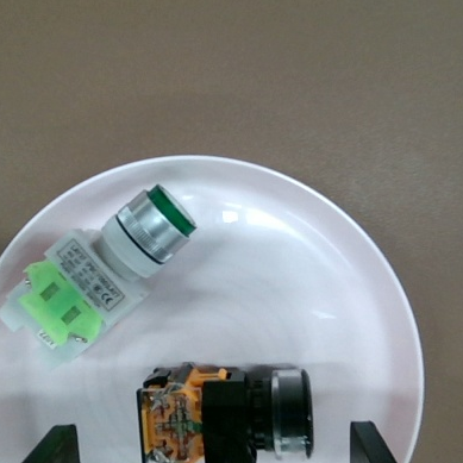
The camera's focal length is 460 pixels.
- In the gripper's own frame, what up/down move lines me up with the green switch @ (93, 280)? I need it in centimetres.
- The gripper's vertical error to the green switch @ (93, 280), expressed in its own frame, is 5.3 centimetres up.
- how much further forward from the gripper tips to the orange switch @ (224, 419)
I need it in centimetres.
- Measured along the approach axis, the fingertips are short of the orange switch @ (224, 419) by 1.0 centimetres.
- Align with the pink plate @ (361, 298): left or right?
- With respect to the fingers, the pink plate @ (361, 298) is located on the right.
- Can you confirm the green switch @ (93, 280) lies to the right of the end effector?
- No.
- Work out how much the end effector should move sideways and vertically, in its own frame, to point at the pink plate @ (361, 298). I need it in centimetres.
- To line the gripper up with the pink plate @ (361, 298) in its own frame, it should move 6.0 centimetres right and 4.2 centimetres up.
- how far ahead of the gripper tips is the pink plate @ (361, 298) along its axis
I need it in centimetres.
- Depth-wise, along the approach, the pink plate @ (361, 298) lies in front of the fingers by 3.3 centimetres.
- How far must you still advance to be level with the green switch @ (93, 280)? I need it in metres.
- Moving straight along its axis, the tool tip reaches the level of the green switch @ (93, 280) after 0.013 metres.
